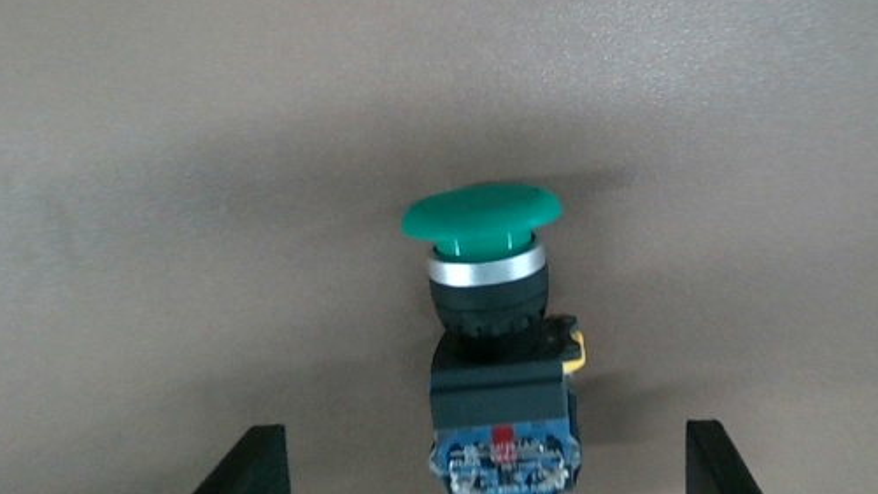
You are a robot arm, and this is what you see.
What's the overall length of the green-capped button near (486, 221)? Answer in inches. 1.4
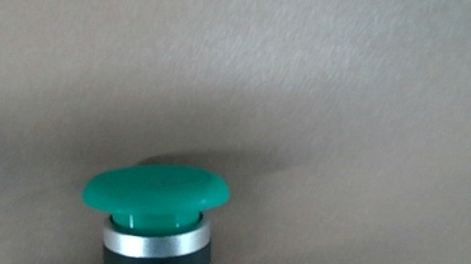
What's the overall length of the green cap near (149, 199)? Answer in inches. 1.5
